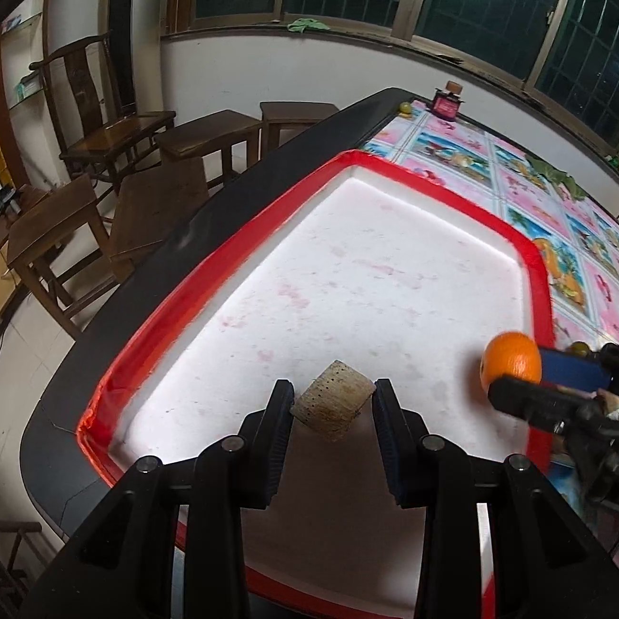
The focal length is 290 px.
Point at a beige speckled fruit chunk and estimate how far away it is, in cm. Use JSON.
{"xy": [335, 399], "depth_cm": 10.4}
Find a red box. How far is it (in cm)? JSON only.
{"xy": [447, 101], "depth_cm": 45.7}
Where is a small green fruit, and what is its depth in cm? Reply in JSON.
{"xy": [404, 108], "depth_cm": 44.2}
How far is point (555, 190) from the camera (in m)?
0.433
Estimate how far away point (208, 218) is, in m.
0.205
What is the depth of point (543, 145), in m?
0.936
